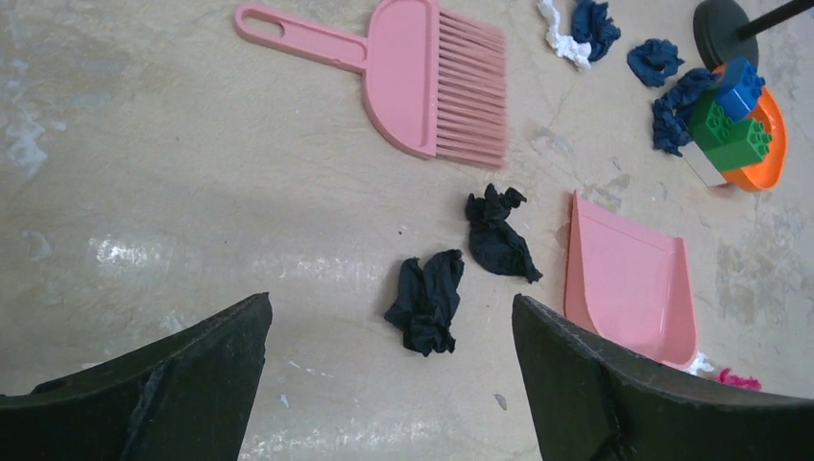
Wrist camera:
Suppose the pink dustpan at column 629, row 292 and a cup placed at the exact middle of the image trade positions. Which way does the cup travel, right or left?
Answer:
right
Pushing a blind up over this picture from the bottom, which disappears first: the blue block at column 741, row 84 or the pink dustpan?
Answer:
the pink dustpan
